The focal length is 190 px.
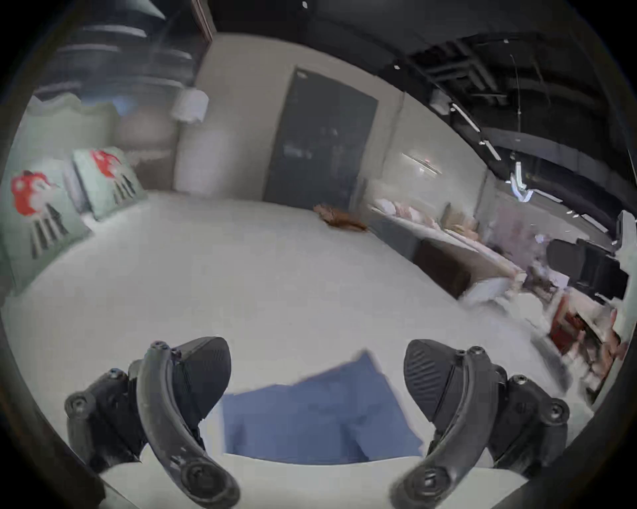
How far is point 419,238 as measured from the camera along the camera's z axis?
5.987ft

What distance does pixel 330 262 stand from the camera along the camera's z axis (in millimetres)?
637

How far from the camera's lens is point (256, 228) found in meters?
0.753

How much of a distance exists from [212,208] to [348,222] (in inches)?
29.41

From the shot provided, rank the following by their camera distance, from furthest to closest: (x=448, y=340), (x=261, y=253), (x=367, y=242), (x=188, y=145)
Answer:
(x=188, y=145) > (x=367, y=242) > (x=261, y=253) > (x=448, y=340)

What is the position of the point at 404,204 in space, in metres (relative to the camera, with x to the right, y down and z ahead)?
(1.518, -0.876, 3.051)

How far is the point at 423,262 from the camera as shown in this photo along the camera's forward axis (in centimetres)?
173.4

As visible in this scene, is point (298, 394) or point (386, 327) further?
point (386, 327)

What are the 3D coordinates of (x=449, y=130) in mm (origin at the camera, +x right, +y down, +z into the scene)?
(2825, -2686, 2849)

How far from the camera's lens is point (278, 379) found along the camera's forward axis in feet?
0.776

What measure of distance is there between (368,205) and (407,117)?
189.2 centimetres

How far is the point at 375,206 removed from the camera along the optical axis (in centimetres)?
287.8

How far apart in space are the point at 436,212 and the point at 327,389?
4.402 meters

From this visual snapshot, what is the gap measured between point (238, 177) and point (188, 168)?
2.481 ft

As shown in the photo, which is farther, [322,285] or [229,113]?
[229,113]

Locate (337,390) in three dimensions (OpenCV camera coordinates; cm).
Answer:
(2.9, 20.8, 23.9)

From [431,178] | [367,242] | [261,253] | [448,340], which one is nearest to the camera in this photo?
[448,340]

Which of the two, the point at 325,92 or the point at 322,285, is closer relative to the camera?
the point at 322,285

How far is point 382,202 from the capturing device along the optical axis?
2782 mm

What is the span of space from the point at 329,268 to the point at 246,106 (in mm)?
2649

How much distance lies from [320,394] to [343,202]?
3.060m

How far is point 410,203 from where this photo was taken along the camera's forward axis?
3.138 meters

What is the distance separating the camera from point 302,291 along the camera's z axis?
18.02 inches
